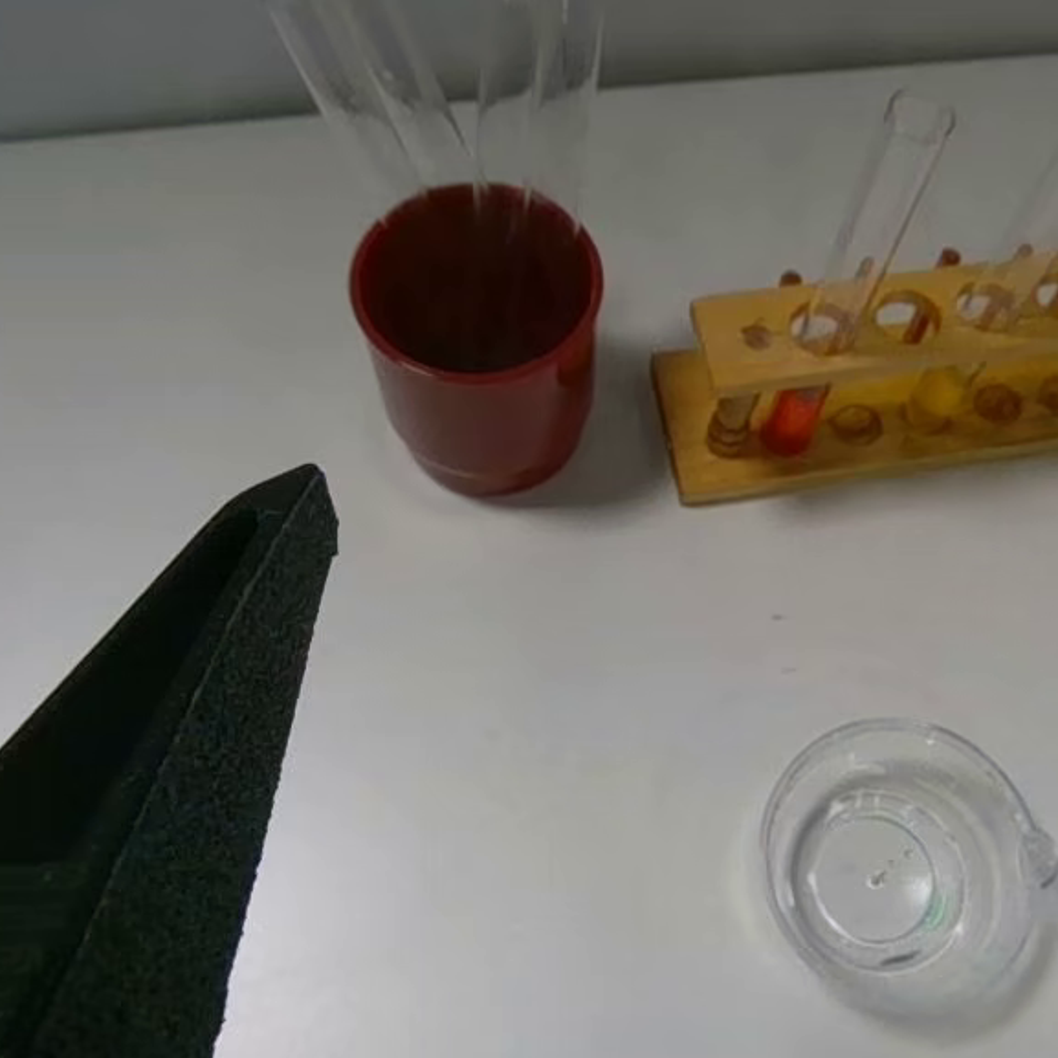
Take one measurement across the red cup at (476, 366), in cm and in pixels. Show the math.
Physical size ≈ 10.7 cm
Edge pixels: (476, 191), (476, 494)
Size in pixels = 494 - 191 = 303 px
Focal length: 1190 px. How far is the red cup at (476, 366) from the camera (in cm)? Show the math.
Distance = focal length × physical size / size in pixels = 1190 × 10.7 / 303 = 42.0 cm
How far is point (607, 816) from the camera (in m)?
0.404
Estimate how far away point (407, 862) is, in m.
0.392
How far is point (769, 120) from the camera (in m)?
0.548
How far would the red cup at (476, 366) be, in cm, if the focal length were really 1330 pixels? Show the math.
Distance = focal length × physical size / size in pixels = 1330 × 10.7 / 303 = 47.0 cm
